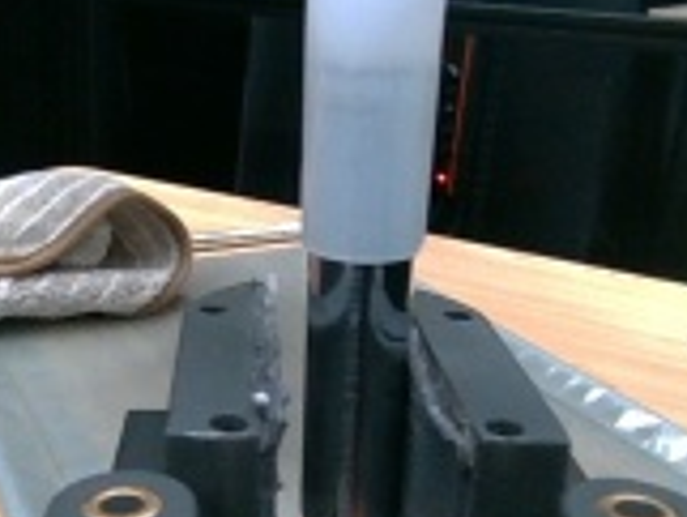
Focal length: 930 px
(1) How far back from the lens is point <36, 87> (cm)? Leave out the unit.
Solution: 154
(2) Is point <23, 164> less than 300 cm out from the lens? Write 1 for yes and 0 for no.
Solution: 1
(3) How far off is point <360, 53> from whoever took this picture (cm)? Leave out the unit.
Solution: 8
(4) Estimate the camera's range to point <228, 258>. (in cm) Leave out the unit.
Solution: 59
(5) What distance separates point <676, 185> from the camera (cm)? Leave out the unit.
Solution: 189
